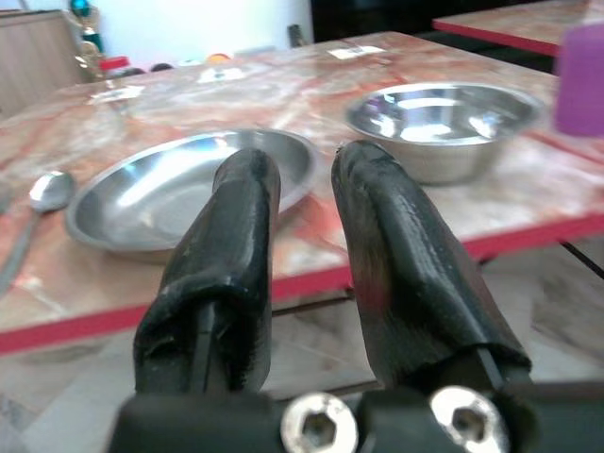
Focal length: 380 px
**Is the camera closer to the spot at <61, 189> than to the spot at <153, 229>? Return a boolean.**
False

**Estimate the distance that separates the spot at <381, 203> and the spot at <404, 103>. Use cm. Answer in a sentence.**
The segment joining the spot at <381, 203> and the spot at <404, 103> has a length of 28.7 centimeters.

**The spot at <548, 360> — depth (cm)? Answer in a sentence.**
The spot at <548, 360> lies at roughly 97.9 centimeters from the camera.

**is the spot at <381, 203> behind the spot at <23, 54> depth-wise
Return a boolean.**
False

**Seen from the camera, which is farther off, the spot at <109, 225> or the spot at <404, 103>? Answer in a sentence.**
Given the spot at <109, 225> and the spot at <404, 103>, the farther one from the lens is the spot at <404, 103>.

